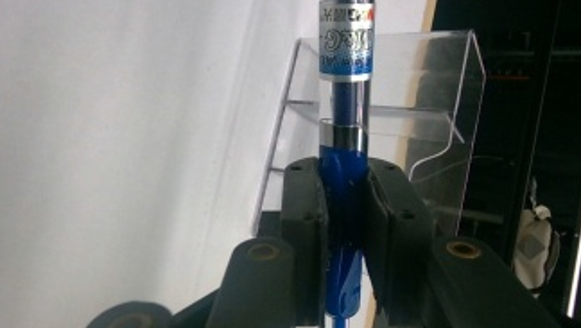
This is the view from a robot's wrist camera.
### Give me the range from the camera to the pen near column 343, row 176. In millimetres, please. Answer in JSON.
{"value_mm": 94}

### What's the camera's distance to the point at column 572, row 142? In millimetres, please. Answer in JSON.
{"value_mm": 1551}

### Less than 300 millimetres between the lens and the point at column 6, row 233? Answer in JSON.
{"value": true}

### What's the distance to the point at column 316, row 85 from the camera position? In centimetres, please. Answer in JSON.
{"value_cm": 22.5}

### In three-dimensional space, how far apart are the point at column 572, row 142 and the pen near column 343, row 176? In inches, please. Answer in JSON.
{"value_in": 73.2}

